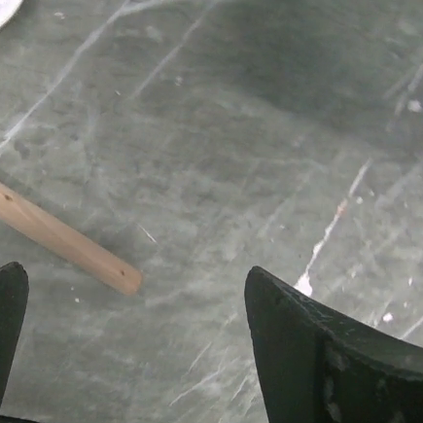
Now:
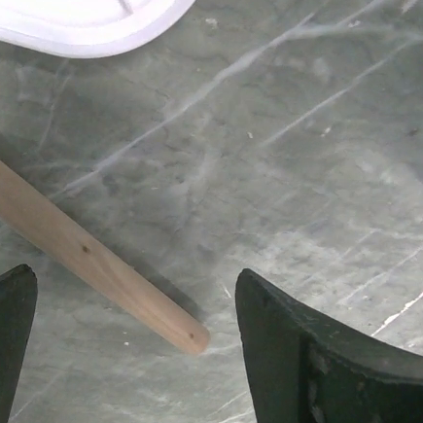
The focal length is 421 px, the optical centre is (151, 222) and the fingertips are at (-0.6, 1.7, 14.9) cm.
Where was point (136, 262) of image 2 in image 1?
[62, 215]
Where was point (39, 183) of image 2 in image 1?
out of view
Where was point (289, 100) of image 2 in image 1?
[138, 60]
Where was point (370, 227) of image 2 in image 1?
[254, 157]
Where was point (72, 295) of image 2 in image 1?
[16, 254]
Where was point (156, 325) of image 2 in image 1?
[102, 278]
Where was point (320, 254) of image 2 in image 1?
[220, 188]
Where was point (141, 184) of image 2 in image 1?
[45, 145]
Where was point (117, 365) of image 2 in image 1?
[75, 324]
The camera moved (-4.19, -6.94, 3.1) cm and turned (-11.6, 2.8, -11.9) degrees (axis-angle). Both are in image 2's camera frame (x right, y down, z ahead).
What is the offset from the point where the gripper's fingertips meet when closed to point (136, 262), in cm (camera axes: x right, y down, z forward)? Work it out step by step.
In image 1: (62, 215)
Lens distortion: small
Without the rotation = (62, 215) rotated by (11.6, -2.8, 11.9) degrees = (50, 107)
Shift in y = 107 − 262 = -155 px
Pixels from centre = 107 − 222 = -115 px
Depth = (focal length × move down − pixels from centre × move ahead) / shift = (421 × (-6.94) − (-115) × 3.1) / (-155) = (-2921.74 − (-356.5)) / (-155) = -2565.24 / (-155) = 16.5 cm
Right of the camera = (x − centre x) × depth / focal length = (136 − 151) × 16.5 / 421 = -0.6 cm
Down from the camera = (y − centre y) × depth / focal length = (262 − 222) × 16.5 / 421 = 1.6 cm
From the fingertips = (right, down, depth) − fingertips = (-0.6, 1.6, 16.5) − (-0.6, 1.7, 14.9) = (0.0, -0.1, 1.6) cm
Between the fingers? maybe
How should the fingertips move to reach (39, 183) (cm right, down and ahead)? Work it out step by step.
In image 1: out of view, so can't triangulate
Depth ≈ 13.8 cm
Right of the camera = (x − centre x) × depth / focal length = (39 − 151) × 13.8 / 421 = -3.7 cm
Down from the camera = (y − centre y) × depth / focal length = (183 − 222) × 13.8 / 421 = -1.3 cm
From the fingertips = (right, down, depth) − fingertips = (-3.7, -1.3, 13.8) − (-0.6, 1.7, 14.9) = (-3.1, -3.0, -1.1) cm
Between the fingers? no
